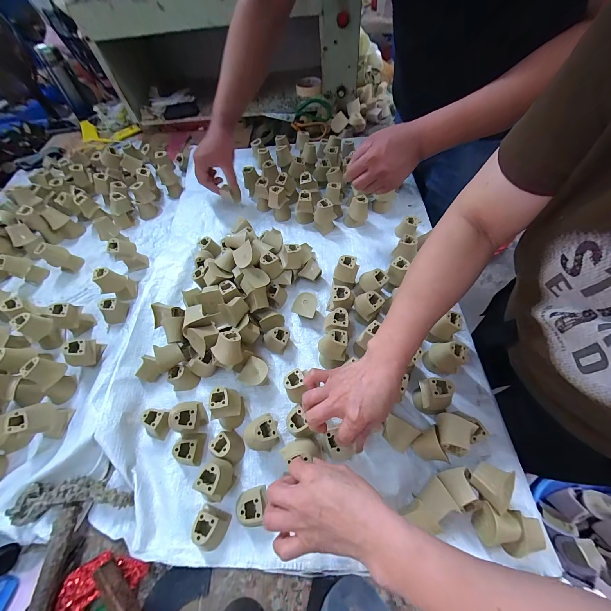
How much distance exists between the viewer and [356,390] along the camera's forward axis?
314 mm

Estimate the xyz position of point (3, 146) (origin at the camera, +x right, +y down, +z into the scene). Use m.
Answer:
(-1.185, -0.622, 1.051)

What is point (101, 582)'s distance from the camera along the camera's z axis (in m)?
0.320

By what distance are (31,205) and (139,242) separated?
0.268m

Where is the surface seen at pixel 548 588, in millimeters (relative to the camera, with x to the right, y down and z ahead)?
(175, 204, 193)

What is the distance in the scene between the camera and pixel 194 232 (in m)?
0.647

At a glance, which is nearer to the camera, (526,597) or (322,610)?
(526,597)

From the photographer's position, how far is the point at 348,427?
30.9cm

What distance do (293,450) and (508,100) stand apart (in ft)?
1.914

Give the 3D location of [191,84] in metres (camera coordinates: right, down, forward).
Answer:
(-0.411, -0.798, 0.966)

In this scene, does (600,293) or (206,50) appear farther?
(206,50)

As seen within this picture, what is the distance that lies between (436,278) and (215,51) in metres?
0.968

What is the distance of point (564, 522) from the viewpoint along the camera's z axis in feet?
1.507

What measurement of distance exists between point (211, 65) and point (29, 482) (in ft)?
3.754

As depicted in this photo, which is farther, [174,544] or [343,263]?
[343,263]

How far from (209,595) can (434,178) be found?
0.873 m

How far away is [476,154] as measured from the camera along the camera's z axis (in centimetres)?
54.9

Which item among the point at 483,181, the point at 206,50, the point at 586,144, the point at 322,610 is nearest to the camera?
the point at 586,144

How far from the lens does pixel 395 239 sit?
23.65 inches

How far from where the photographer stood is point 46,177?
72.0 centimetres

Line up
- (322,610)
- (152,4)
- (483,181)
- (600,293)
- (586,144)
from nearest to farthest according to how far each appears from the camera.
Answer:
(586,144)
(600,293)
(483,181)
(322,610)
(152,4)

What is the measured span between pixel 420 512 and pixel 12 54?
185.1 cm

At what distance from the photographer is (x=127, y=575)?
338 mm
